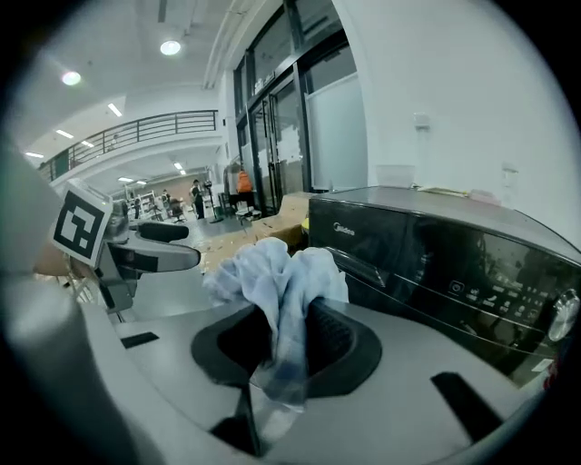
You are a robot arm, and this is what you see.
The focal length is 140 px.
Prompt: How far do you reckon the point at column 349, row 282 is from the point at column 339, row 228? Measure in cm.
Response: Roughly 11.0cm in a straight line.

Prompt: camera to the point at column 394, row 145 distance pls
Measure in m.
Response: 0.655m.

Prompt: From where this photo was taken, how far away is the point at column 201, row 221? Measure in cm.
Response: Somewhere near 378.5cm.

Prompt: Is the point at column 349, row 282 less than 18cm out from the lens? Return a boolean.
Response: False

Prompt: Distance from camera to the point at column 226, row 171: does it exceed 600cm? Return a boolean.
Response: False

